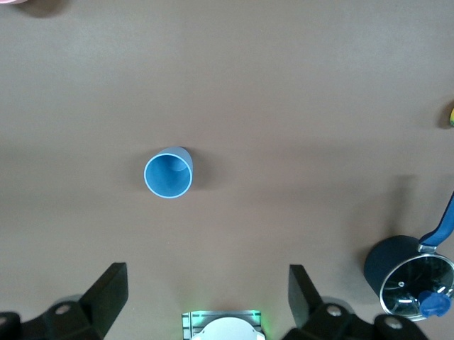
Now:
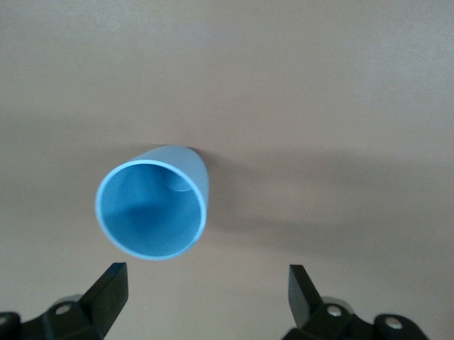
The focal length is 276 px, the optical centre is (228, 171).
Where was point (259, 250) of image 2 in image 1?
[227, 198]
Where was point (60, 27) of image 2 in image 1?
[107, 96]
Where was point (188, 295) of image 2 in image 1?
[192, 231]
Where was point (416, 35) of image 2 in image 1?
[283, 76]
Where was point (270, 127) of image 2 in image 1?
[221, 130]
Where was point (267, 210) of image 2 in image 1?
[227, 175]
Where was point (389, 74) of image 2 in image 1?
[275, 96]
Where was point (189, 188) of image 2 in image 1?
[184, 168]
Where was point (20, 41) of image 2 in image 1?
[88, 105]
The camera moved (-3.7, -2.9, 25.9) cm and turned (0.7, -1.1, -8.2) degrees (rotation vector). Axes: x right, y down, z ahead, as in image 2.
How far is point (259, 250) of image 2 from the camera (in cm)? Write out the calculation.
Match in image 1: (227, 198)
Lens distortion: small
With the camera's turn undone = (227, 198) rotated by (-0.7, 1.1, 8.2) degrees = (228, 201)
Disparity in y = 201 - 250 = -49 px
Pixels from centre = 201 - 171 = 30 px
Depth = (focal length × move down - pixels from centre × move ahead) / disparity = (276 × (-2.9) - 30 × 25.9) / (-49) = (-800.4 - 777) / (-49) = -1577.4 / (-49) = 32.2 cm
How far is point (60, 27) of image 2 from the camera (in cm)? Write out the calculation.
Match in image 1: (107, 96)
Lens distortion: small
With the camera's turn undone = (107, 96) rotated by (-0.7, 1.1, 8.2) degrees = (125, 84)
Disparity in x = 125 - 60 = 65 px
Pixels from centre = 125 - 228 = -103 px
Depth = (focal length × move right - pixels from centre × move ahead) / disparity = (276 × (-3.7) - (-103) × 25.9) / 65 = (-1021.2 - (-2667.7)) / 65 = 1646.5 / 65 = 25.3 cm
